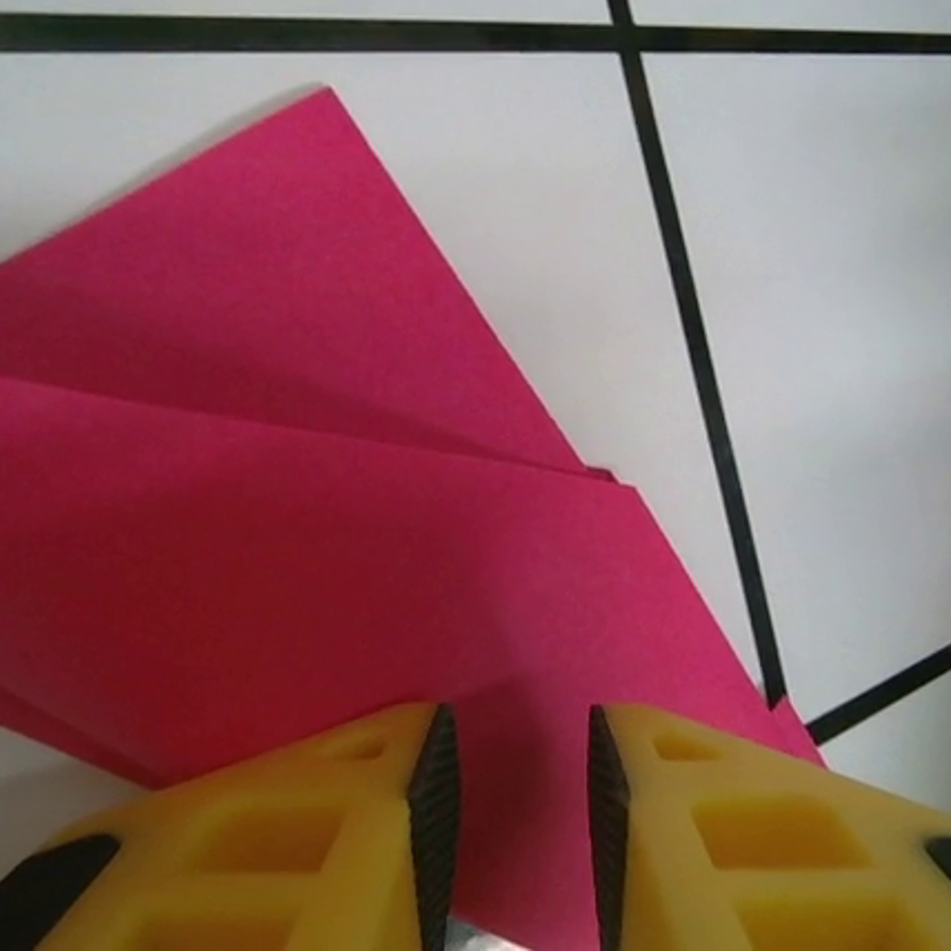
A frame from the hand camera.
(1) What's the fingertip-to-target distance if the target is the paper at (x=223, y=489)?
A: 1.6 inches
B: 2.6 inches
Solution: A
